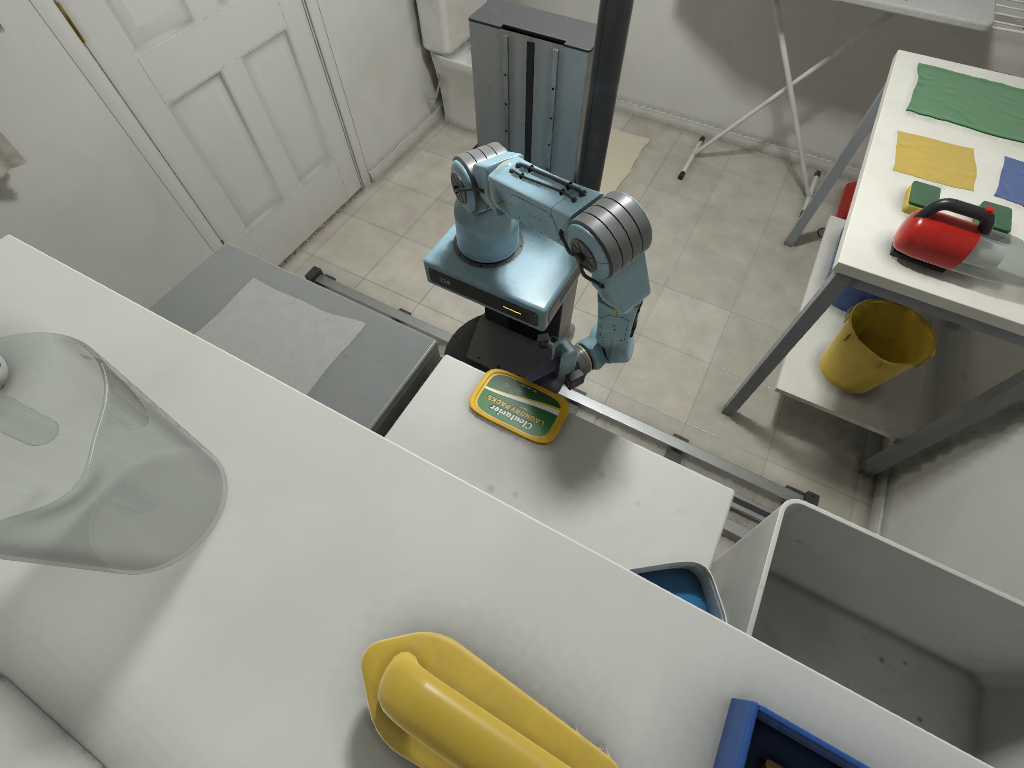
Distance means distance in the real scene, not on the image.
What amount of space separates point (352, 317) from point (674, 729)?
0.924 m

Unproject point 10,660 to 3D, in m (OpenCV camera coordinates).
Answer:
(-0.335, 0.185, 0.322)

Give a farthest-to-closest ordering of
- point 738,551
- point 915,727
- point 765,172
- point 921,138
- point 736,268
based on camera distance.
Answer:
point 765,172 → point 736,268 → point 921,138 → point 738,551 → point 915,727

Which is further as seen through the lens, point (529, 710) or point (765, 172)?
point (765, 172)

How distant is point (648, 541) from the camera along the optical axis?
0.796 m

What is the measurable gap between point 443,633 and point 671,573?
0.475 meters

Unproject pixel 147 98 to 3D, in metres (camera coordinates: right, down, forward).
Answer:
(-1.130, -0.885, 1.497)

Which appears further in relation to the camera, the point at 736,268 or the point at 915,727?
the point at 736,268

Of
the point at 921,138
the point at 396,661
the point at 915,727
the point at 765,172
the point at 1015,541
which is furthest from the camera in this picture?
the point at 765,172

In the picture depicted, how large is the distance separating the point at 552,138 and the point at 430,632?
1.025 metres

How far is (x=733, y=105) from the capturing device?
2.548 m

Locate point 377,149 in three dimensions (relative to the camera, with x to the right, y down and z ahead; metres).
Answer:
(-0.690, -1.203, 2.478)

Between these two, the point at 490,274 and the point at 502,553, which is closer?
the point at 502,553

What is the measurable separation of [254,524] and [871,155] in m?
1.713

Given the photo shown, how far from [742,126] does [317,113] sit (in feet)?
7.080

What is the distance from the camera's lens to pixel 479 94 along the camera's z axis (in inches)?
41.52

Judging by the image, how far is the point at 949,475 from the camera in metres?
1.388

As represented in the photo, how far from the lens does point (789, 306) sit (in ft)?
6.941

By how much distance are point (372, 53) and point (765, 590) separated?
2544mm

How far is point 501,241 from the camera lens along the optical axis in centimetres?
106.3

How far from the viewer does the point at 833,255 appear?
1.940m

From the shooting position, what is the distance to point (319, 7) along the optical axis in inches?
73.35

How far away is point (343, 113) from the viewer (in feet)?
7.174
